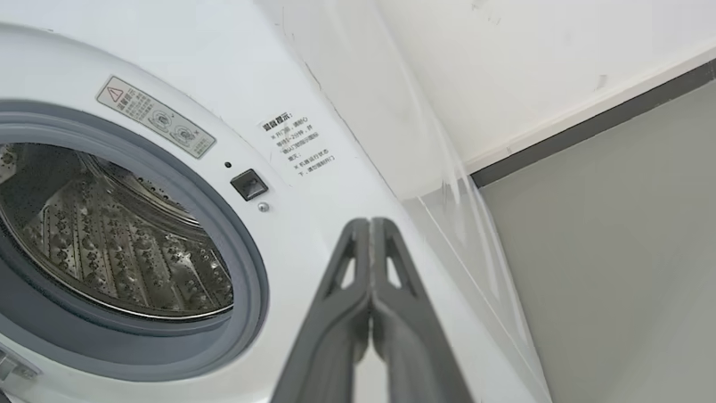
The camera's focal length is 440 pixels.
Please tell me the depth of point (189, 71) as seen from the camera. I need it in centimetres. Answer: 27.7 centimetres
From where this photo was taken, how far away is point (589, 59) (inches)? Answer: 32.8 inches
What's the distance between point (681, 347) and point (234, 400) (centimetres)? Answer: 55.5 centimetres
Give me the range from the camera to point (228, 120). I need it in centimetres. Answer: 29.4 centimetres
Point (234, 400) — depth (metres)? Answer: 0.523 metres
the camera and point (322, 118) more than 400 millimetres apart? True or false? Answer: false
